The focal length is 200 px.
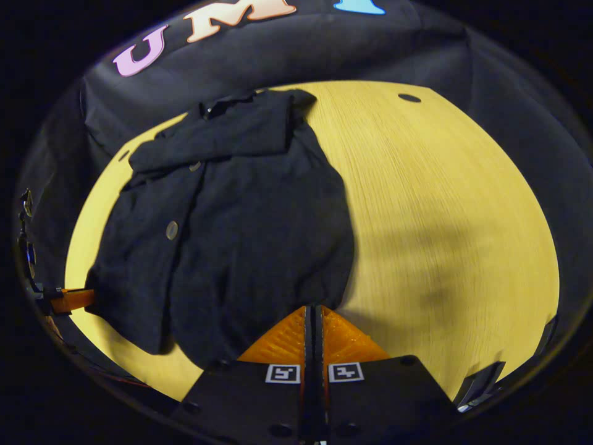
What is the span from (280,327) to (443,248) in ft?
0.538

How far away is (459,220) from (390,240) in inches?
3.60

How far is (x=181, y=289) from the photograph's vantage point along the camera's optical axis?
16.7 centimetres

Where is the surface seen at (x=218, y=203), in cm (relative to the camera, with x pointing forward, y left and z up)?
(21.8, 8.7, 2.7)

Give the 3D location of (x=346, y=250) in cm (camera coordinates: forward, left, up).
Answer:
(17.0, -4.3, -2.6)

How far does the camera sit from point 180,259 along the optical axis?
0.606ft

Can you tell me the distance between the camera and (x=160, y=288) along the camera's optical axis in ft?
0.553

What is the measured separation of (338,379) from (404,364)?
31mm

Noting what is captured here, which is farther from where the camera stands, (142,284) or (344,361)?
(142,284)

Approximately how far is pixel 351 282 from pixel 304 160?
6.60 inches

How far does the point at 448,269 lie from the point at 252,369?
0.180m

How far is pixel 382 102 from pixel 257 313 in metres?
0.461

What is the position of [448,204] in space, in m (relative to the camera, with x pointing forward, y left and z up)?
(0.179, -0.165, 0.028)

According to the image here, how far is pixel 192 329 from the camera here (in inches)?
5.80

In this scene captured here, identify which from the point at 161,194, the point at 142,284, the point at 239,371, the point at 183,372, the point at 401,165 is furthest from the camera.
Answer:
the point at 161,194

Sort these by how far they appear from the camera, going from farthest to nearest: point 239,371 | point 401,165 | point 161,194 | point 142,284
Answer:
point 161,194, point 401,165, point 142,284, point 239,371

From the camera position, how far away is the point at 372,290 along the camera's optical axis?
15.0 cm

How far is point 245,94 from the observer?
389 mm

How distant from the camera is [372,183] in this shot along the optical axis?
20.9 cm

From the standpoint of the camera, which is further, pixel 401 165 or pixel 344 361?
pixel 401 165

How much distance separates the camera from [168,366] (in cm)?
13.7

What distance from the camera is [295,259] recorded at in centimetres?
17.0
